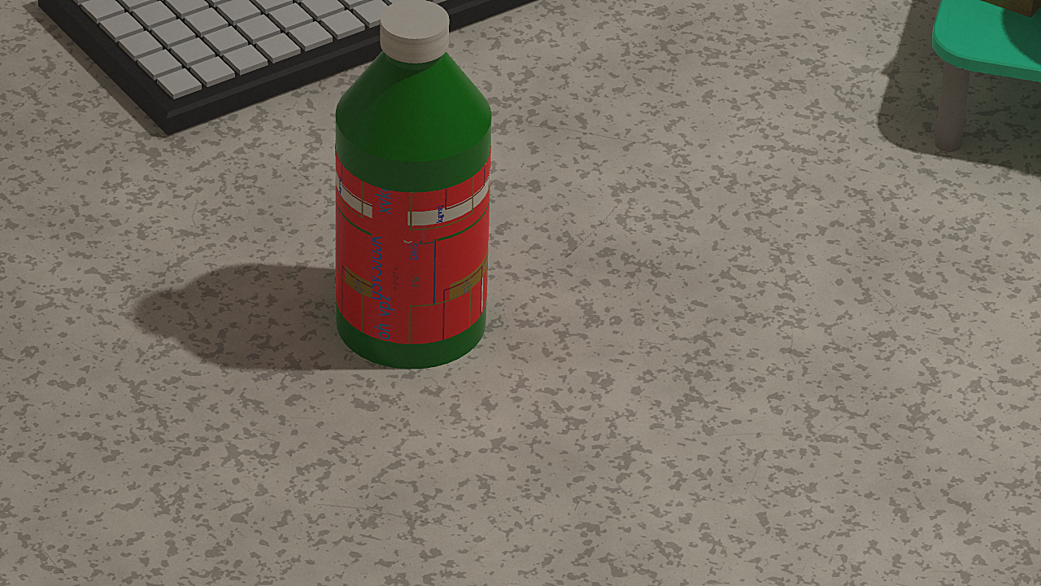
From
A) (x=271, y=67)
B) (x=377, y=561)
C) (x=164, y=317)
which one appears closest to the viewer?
(x=377, y=561)

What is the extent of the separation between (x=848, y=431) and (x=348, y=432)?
0.225 metres

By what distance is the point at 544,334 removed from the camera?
1.801 metres

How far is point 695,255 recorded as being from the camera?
1850 mm

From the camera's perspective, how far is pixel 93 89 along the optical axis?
6.367 feet

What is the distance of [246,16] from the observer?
196.4 cm

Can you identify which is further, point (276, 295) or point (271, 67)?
point (271, 67)

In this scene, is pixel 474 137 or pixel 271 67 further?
pixel 271 67

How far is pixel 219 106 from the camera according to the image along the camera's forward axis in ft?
6.297

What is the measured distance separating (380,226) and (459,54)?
260mm

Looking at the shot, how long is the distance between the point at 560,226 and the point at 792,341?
0.441 feet

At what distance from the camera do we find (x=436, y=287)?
1752 millimetres

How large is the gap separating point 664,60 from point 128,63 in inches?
10.62

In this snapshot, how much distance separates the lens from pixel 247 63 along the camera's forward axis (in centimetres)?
193.2

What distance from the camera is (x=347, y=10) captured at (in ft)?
6.461

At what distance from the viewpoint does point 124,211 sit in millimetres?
1865

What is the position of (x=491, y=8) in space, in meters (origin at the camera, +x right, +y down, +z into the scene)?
(-0.015, -0.145, 1.993)

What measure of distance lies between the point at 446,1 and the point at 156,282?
252mm

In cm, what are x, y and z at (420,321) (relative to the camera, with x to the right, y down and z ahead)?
(-4.5, 1.3, 176.2)

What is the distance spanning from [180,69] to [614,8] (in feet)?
0.762

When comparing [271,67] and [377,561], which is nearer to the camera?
[377,561]

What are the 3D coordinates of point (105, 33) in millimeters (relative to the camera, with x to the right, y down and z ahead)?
(-208, -130, 1954)

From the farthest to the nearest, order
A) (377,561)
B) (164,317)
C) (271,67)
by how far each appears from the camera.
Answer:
(271,67), (164,317), (377,561)
